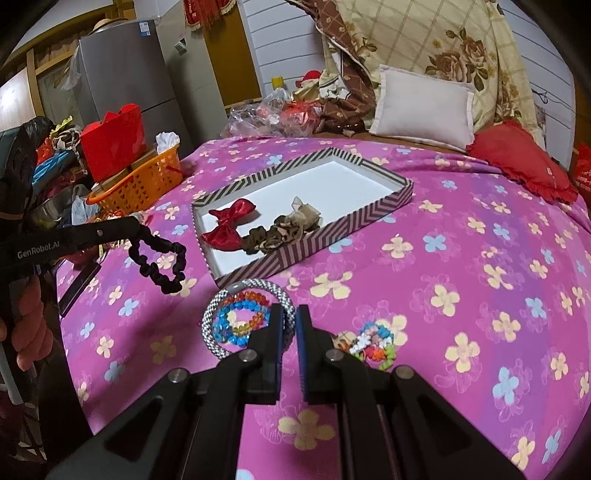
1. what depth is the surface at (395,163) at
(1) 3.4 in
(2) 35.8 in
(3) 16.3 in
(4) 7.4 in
(3)
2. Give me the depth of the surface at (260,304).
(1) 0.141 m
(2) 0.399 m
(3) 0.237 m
(3)
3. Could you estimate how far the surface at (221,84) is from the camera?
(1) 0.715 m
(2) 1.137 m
(2)
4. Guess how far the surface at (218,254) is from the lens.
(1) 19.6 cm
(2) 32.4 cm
(2)
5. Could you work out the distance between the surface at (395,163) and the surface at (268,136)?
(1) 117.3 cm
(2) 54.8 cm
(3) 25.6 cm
(2)
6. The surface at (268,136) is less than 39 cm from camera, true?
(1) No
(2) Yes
(1)
